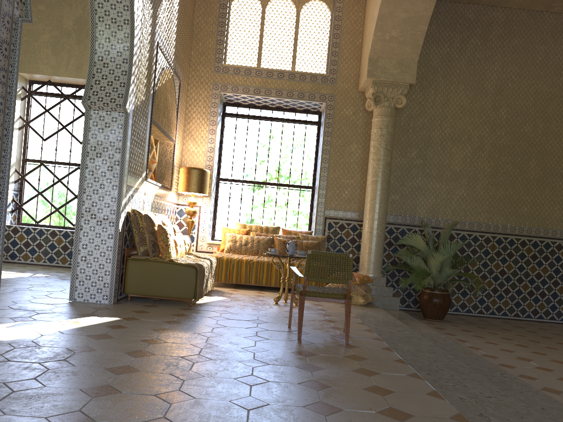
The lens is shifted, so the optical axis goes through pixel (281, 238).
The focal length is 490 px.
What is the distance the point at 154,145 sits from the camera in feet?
35.8

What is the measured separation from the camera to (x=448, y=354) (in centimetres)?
643

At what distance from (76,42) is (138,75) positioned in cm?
585

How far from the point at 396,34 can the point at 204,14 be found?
5.05m

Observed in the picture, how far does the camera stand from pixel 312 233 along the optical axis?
13.4 meters

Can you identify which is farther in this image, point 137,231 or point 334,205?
point 334,205

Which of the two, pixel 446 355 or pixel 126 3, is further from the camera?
pixel 126 3

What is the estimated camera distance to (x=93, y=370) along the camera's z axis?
14.5 ft

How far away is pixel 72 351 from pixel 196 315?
2.77 metres

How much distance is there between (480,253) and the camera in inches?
516

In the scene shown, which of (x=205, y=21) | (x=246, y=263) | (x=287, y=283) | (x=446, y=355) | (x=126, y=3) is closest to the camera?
(x=446, y=355)

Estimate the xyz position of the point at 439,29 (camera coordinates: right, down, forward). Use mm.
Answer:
(4224, -5583, 13009)

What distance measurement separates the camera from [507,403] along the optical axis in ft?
15.0

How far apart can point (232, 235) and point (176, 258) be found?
364 cm

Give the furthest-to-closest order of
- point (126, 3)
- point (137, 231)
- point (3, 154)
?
1. point (137, 231)
2. point (126, 3)
3. point (3, 154)

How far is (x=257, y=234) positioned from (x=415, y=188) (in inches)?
174

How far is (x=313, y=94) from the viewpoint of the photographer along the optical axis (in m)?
12.9

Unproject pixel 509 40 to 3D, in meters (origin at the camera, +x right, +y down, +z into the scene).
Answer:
(6.12, -5.31, 13.07)

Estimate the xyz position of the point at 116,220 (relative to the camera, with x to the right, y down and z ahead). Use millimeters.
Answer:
(-2657, -292, 7829)

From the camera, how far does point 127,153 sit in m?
8.01

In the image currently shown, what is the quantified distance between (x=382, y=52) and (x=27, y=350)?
10.2 meters

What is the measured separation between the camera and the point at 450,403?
4.40m

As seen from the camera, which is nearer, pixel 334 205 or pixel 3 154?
pixel 3 154
